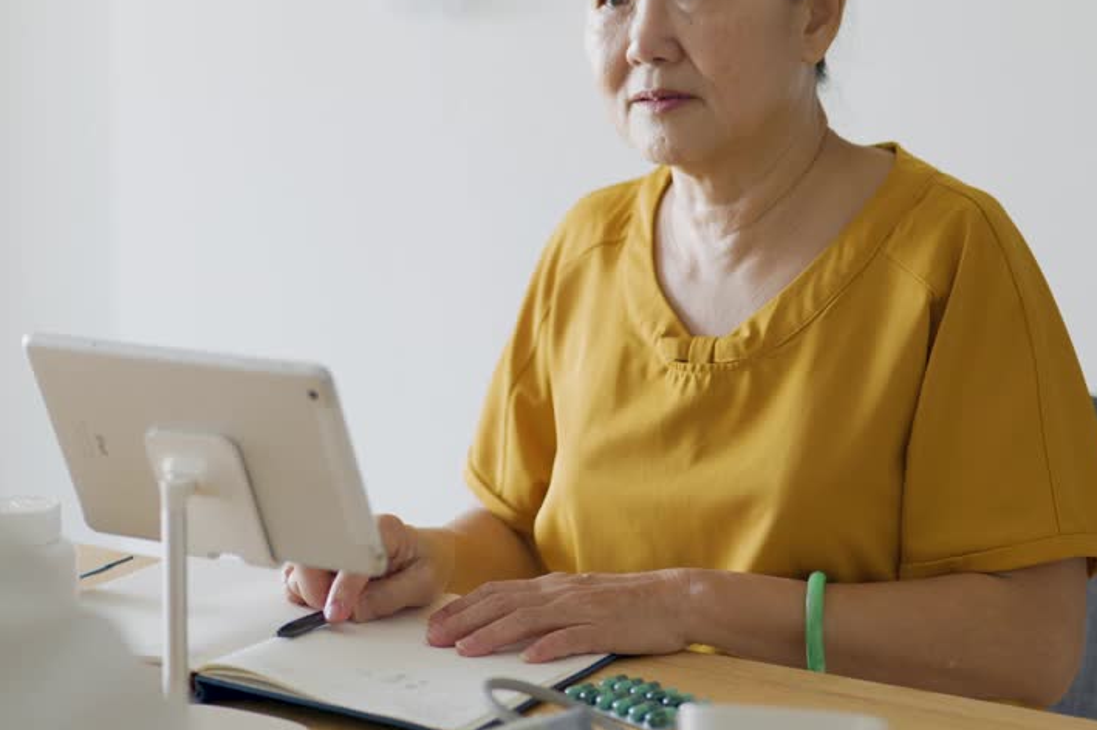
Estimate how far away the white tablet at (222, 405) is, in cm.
142.3
